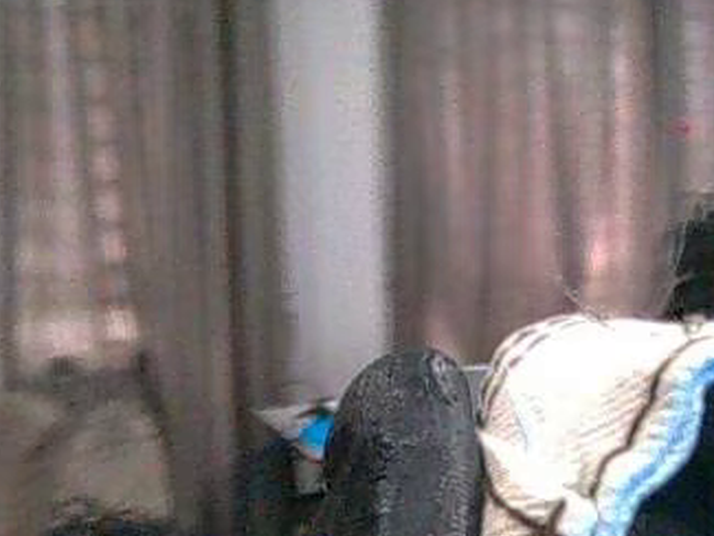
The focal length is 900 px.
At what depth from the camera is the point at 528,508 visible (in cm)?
6.1

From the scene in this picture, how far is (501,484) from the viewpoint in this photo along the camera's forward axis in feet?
0.21

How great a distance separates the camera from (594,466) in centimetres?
6.2

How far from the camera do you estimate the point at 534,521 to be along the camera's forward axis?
6.0cm
